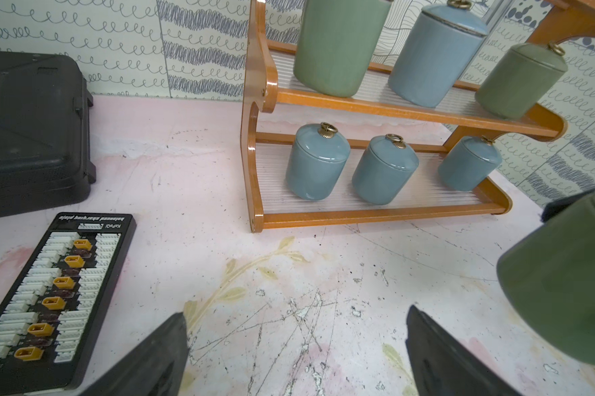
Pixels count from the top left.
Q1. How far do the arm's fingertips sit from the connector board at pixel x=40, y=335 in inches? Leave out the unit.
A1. 8.5

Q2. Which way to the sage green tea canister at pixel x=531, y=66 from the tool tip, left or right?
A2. right

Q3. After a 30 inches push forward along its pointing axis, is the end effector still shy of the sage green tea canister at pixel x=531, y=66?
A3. Nope

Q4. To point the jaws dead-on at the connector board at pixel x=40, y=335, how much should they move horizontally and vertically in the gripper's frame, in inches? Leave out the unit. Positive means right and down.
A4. (-7.7, 3.1)

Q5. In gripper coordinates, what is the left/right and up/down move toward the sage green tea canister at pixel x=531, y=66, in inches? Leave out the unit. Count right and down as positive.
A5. (12.3, -3.8)

